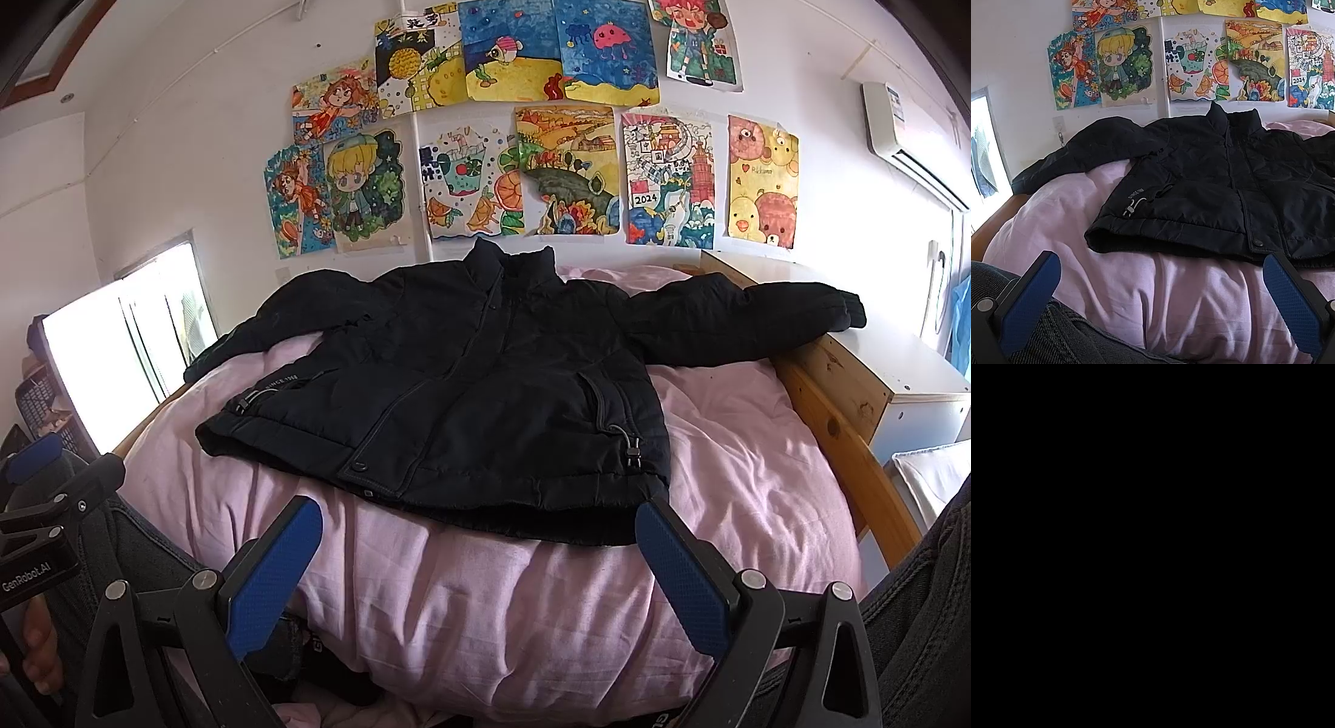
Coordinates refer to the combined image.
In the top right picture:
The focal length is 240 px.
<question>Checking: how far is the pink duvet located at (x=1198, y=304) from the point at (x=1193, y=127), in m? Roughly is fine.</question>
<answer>0.60 metres</answer>
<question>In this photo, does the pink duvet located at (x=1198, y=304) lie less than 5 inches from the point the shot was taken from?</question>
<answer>No</answer>
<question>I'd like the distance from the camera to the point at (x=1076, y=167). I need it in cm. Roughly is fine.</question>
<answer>63 centimetres</answer>
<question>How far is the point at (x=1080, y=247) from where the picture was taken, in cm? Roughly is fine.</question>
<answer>33 centimetres</answer>
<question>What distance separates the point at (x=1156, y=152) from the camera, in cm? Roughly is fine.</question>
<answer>65 centimetres</answer>
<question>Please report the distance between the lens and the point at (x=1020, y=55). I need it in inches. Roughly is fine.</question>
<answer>42 inches</answer>
